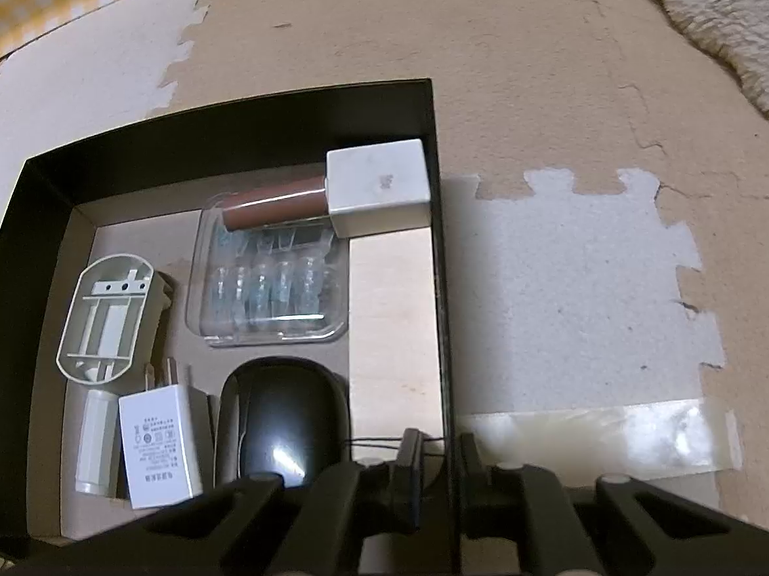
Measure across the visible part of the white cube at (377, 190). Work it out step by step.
Actual size ≈ 3.6 cm
Edges: (371, 144), (384, 233)
Size in pixels = √((384 − 371)² + (233 − 144)²) = 90 px
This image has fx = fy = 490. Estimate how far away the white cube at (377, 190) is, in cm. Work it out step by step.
Distance = focal length × actual size ÷ size in pixels = 490 × 3.6 ÷ 90 = 19.6 cm
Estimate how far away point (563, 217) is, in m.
0.22
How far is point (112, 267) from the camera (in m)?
0.20
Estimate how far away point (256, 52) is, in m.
0.27
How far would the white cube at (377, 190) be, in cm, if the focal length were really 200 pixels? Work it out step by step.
Distance = focal length × actual size ÷ size in pixels = 200 × 3.6 ÷ 90 = 8.0 cm
